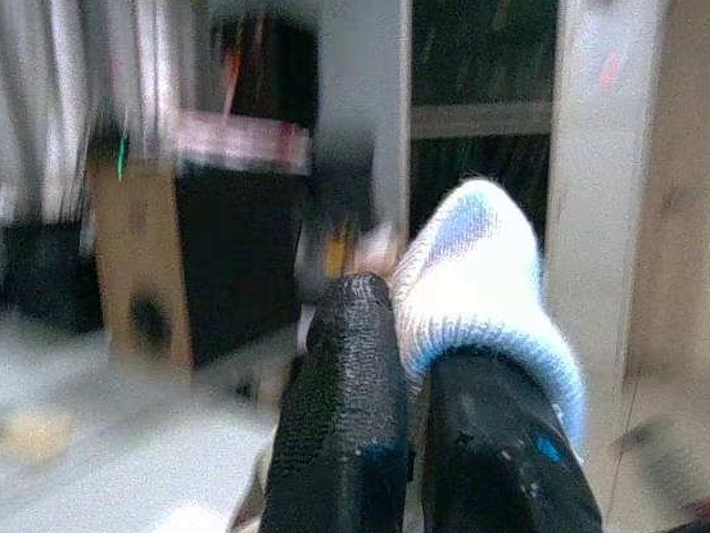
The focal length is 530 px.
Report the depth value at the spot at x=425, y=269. That's 9.2 cm.
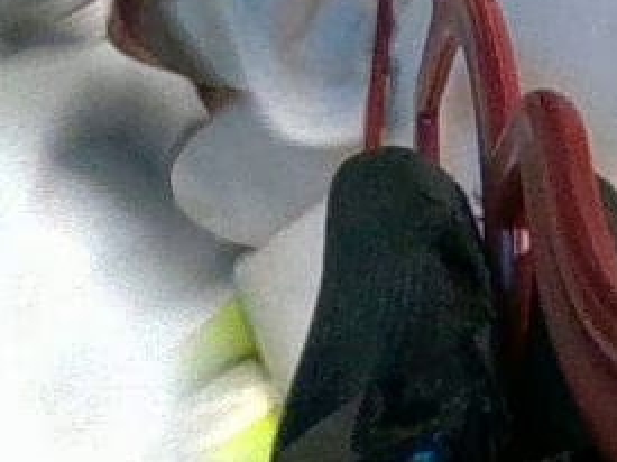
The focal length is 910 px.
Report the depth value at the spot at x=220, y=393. That's 33.0 cm.
